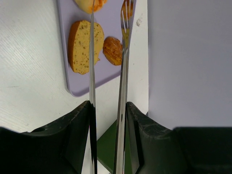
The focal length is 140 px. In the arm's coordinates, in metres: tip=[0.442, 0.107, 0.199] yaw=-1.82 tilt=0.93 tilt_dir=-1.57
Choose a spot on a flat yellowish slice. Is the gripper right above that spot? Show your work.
Flat yellowish slice: at (81, 47)
Spot straight below the gripper: (26, 57)
Gap right in the image ~ 0.093 m
Gap up in the image ~ -0.007 m (as if seen from straight overhead; perspective puts the point's pixel above the landing spot)
Image right, in the arm's axes = (cos(yaw), sin(yaw)) = (cos(-1.82), sin(-1.82)) = (-0.247, -0.969)
Image up, in the arm's axes = (-sin(yaw), cos(yaw)) = (0.969, -0.247)
Move = gap right * image right + gap up * image up = 0.093 * (-0.247, -0.969) + (-0.007) * (0.969, -0.247) = (-0.030, -0.088) m
Target = tip + move = (0.442, 0.107) + (-0.030, -0.088) = (0.412, 0.019) m
Distance to move = sqrt((-0.030)**2 + (-0.088)**2) = 0.093 m
Lined up (within 0.02 m)? 0.093 >= 0.02, so no
